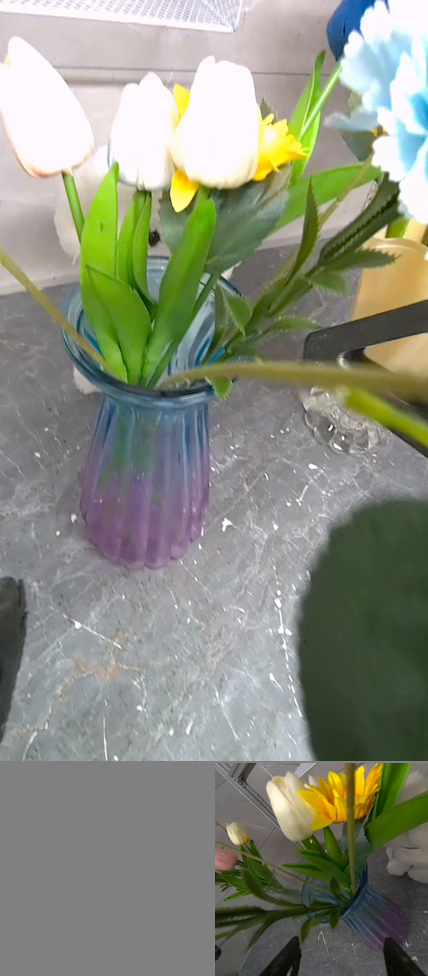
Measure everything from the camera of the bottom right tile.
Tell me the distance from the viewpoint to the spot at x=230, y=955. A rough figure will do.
Around 65 cm.

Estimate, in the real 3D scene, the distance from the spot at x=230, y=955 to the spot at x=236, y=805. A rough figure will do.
Approximately 62 cm.

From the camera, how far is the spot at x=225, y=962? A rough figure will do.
The camera is 63 cm from the spot at x=225, y=962.

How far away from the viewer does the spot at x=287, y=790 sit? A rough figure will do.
9 cm from the camera.

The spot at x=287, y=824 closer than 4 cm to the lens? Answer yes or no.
No

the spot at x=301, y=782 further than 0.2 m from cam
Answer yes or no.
No

